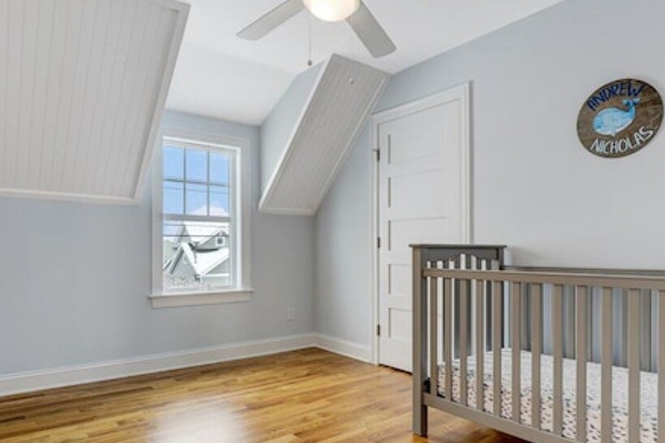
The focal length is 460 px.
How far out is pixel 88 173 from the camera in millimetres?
3207

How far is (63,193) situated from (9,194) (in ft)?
1.00

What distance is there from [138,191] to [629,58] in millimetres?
3206

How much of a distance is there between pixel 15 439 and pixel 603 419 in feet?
8.66

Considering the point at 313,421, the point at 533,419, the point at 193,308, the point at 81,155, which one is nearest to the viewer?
the point at 533,419

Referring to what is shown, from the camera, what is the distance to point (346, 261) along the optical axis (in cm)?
407

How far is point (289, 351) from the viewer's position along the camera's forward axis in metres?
4.21

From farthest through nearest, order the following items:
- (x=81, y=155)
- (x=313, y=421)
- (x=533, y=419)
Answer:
(x=81, y=155)
(x=313, y=421)
(x=533, y=419)

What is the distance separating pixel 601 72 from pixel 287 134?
2253 millimetres

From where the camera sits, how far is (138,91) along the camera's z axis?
2975 mm

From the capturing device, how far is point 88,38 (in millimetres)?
2612

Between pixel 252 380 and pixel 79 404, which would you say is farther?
pixel 252 380

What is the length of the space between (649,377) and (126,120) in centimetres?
328

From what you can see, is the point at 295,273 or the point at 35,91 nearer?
the point at 35,91

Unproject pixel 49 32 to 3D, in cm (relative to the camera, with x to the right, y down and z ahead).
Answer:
(-151, -101, 250)

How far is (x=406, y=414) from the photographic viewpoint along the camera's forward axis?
2559 mm

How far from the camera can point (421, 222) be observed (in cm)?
340

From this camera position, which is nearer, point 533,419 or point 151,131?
point 533,419

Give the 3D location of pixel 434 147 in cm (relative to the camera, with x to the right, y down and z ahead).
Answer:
(73, -52, 332)

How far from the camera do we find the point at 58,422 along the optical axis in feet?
8.04

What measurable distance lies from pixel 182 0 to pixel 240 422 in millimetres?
2347

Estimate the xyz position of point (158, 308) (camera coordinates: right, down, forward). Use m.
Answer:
(-1.36, 0.69, 3.59)

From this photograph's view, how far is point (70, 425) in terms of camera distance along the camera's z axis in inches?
94.7
